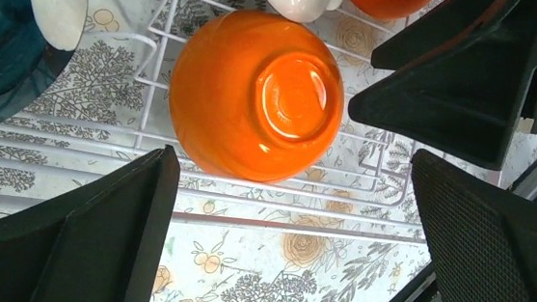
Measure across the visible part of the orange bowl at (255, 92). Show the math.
Actual size ~ 9.5 cm
Edges: (242, 177), (270, 15)
Size in pixels = sqrt((270 - 242)**2 + (177 - 15)**2) = 164 px
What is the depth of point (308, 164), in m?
0.248
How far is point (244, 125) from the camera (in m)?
0.221
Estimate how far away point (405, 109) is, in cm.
20.9
